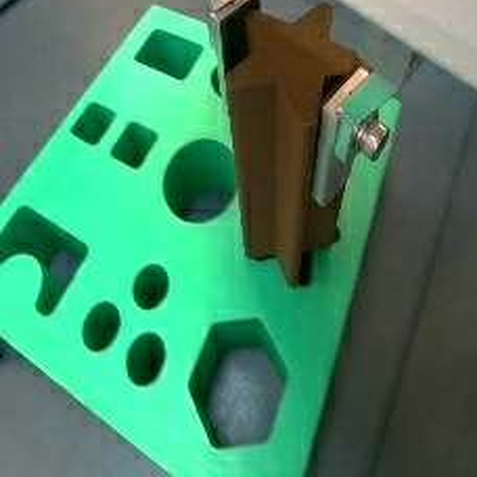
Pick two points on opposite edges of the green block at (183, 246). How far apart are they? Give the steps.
True size ≈ 22.9 cm
Opposite edges: (44, 148), (335, 353)
Size in the image = √((335 − 44)² + (353 − 148)²) = 356 px
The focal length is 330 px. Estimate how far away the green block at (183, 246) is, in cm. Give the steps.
Depth = focal length × true size / size in the image = 330 × 22.9 / 356 = 21.2 cm
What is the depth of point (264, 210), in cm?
16.0
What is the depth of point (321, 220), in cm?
16.1
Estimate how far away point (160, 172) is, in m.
0.228
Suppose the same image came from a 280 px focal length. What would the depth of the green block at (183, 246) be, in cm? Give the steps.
Depth = focal length × true size / size in the image = 280 × 22.9 / 356 = 18.0 cm
